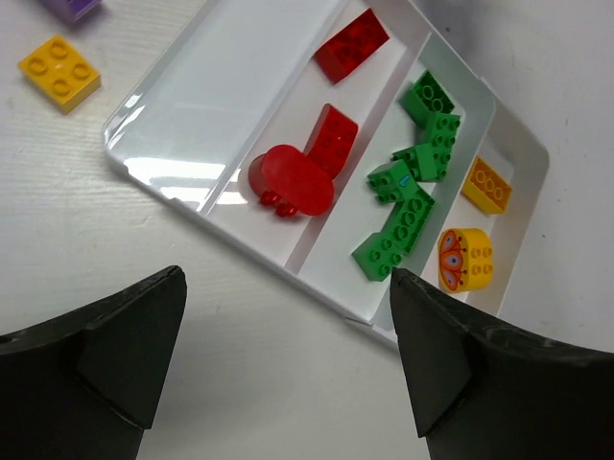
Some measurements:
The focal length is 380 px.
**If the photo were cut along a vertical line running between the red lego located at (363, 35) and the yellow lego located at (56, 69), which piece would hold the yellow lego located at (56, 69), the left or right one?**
Left.

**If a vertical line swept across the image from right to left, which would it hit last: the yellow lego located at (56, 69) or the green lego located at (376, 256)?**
The yellow lego.

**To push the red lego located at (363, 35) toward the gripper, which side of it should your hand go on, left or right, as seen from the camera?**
Right.

